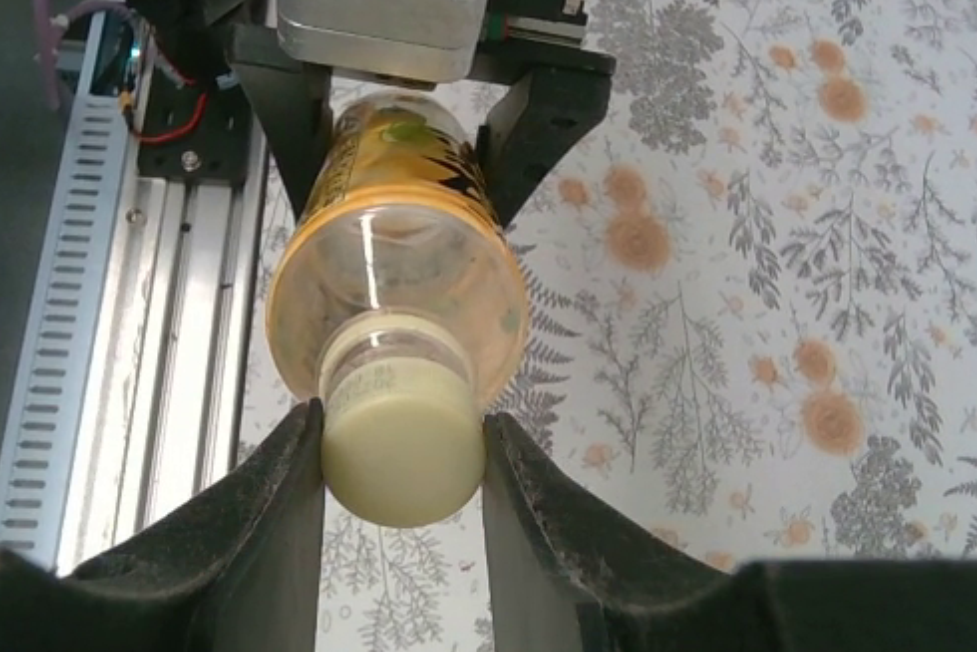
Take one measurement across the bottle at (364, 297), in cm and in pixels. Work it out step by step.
Physical size ≈ 5.9 cm
Edges: (278, 270), (521, 348)
Size in the image = √((521 - 278)² + (348 - 270)²) = 255 px
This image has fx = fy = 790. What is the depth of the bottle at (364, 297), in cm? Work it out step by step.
Distance from the camera = focal length × physical size / size in the image = 790 × 5.9 / 255 = 18.3 cm
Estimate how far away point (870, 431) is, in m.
0.512
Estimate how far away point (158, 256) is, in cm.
49.8
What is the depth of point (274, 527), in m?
0.091
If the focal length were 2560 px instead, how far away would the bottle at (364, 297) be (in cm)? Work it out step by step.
Distance from the camera = focal length × physical size / size in the image = 2560 × 5.9 / 255 = 59.2 cm
